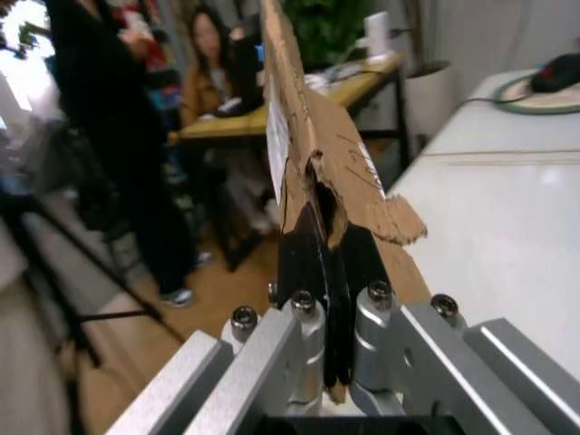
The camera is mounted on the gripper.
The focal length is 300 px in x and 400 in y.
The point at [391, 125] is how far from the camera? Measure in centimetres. 267.8 centimetres
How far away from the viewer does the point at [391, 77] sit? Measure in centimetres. 136.3 centimetres
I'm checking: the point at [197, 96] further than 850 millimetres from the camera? yes
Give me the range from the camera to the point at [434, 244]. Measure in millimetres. 340 millimetres
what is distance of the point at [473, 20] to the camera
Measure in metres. 2.008 metres
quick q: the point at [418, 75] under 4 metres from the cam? yes
